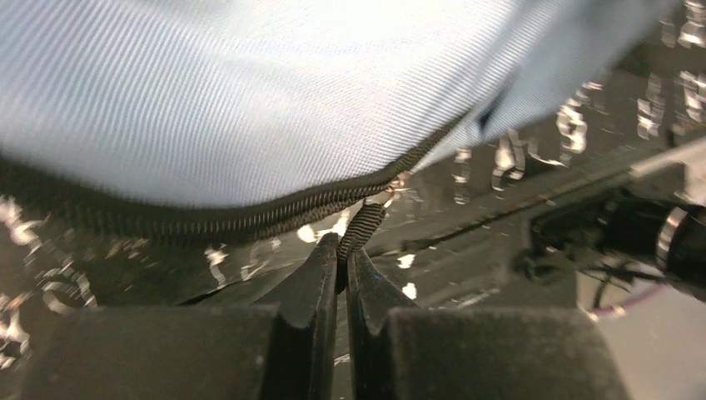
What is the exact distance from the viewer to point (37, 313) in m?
0.219

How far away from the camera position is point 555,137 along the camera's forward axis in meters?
0.316

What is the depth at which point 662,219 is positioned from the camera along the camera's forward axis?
291mm

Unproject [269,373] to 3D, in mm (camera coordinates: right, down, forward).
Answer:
(-8, 17, 37)

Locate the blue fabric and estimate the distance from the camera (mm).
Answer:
[250,100], 190 mm

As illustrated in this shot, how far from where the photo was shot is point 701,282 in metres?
0.262

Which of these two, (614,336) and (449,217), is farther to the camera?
(614,336)

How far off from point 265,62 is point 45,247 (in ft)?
0.568

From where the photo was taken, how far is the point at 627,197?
329mm

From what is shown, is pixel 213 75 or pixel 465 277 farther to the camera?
pixel 465 277

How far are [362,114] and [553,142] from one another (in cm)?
20.3

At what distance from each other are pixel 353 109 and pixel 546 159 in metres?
0.206

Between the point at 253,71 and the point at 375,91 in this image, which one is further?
the point at 375,91

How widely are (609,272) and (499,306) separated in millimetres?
134

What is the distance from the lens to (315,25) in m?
0.193

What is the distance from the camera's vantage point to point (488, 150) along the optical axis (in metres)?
0.297

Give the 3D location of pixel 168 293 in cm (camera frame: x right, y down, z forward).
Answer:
(-12.0, 6.1, 24.1)

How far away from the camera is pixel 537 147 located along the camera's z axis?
312mm
